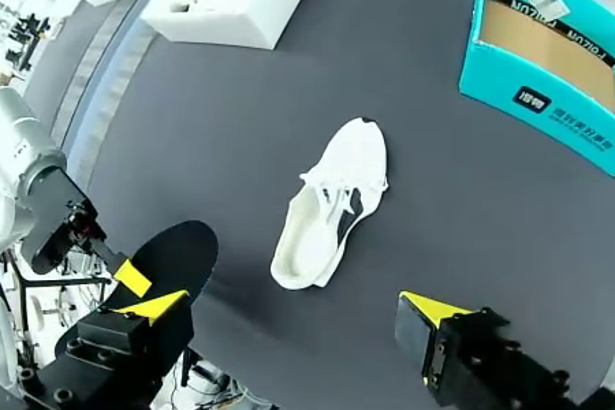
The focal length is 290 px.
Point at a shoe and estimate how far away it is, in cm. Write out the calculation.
Position in the image: (346, 185)
Edges: (278, 284), (379, 131)
Size in pixels = sqrt((379 - 278)^2 + (284 - 131)^2) = 183 px
Physical size ≈ 27.7 cm
Depth = focal length * physical size / size in pixels = 290 * 27.7 / 183 = 43.9 cm
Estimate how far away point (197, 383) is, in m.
0.978
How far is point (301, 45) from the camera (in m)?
0.555
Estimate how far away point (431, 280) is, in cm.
41.0
